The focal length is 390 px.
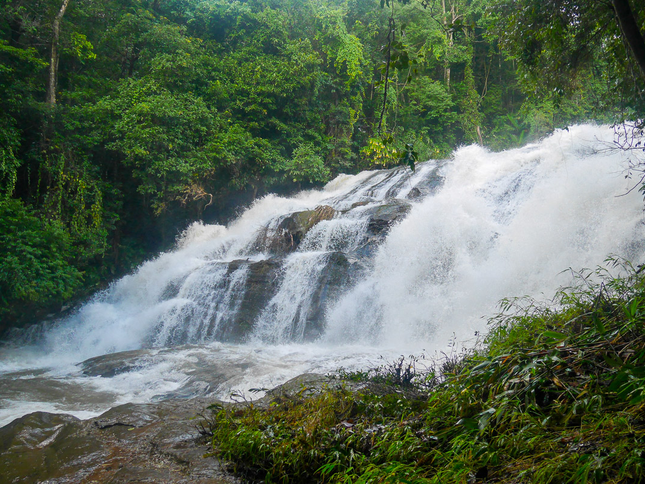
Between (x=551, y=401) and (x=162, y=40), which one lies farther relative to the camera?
(x=162, y=40)

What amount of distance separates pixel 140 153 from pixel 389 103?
13337 mm

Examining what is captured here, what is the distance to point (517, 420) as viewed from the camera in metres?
2.08

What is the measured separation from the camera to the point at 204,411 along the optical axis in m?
4.30

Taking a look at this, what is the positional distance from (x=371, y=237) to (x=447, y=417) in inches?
338

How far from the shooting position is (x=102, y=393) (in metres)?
6.90

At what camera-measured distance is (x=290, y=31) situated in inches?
827

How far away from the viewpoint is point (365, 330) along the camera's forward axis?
892 cm

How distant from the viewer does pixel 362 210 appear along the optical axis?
12.5m

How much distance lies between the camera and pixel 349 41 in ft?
64.9

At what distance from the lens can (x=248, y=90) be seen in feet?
58.0

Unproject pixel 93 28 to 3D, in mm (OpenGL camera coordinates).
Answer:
(-9101, 8459, -15326)

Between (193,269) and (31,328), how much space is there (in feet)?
16.3

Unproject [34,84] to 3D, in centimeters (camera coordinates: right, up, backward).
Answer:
(-953, 522, -1278)

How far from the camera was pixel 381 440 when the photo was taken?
2.50 m

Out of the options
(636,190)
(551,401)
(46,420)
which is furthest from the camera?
(636,190)

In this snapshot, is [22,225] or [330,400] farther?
[22,225]

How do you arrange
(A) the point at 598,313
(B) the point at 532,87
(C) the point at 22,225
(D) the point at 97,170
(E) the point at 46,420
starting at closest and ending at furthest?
(A) the point at 598,313 < (E) the point at 46,420 < (B) the point at 532,87 < (C) the point at 22,225 < (D) the point at 97,170

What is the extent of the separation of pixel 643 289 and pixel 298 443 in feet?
8.94

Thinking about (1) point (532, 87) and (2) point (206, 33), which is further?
(2) point (206, 33)

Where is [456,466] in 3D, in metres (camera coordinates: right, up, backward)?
(0.68, -1.14, -1.97)

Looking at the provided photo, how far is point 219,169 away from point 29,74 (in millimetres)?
6736

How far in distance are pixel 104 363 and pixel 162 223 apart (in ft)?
26.5
